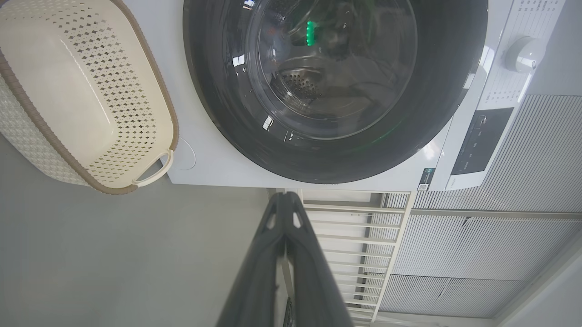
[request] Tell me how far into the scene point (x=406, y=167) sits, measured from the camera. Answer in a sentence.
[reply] Along the camera's viewing axis, point (x=406, y=167) is 45.5 centimeters out.
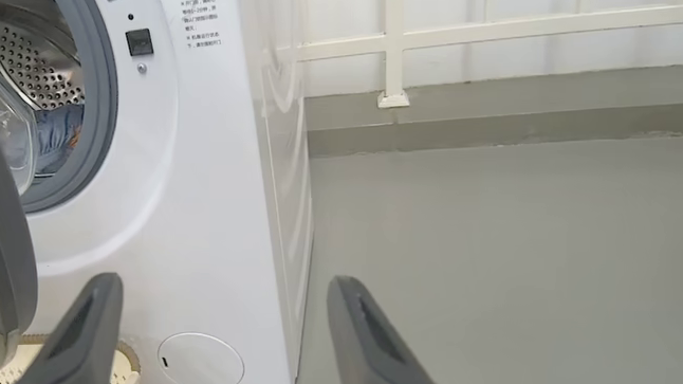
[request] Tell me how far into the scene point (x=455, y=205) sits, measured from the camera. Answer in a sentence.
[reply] Along the camera's viewing axis, point (x=455, y=205) is 98.4 centimeters out.
